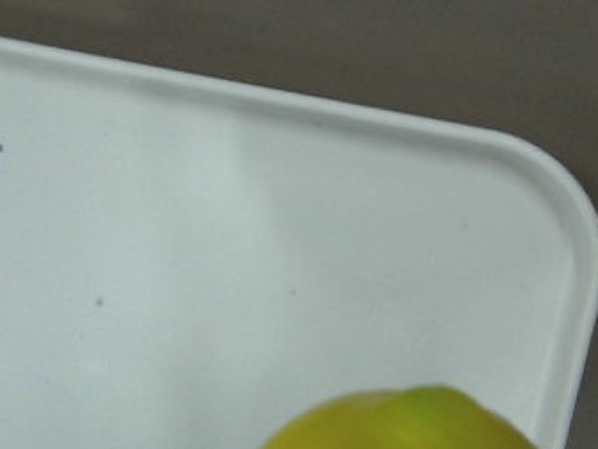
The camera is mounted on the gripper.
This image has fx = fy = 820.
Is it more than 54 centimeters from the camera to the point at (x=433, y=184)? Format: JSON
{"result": false}

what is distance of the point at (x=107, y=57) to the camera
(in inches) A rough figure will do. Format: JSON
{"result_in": 10}

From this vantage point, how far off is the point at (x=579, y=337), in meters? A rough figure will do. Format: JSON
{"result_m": 0.22}

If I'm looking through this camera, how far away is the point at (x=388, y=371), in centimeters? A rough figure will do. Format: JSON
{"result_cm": 25}

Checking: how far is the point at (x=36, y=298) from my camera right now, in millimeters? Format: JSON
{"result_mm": 289}

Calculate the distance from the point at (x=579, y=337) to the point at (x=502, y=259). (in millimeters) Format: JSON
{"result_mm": 28}

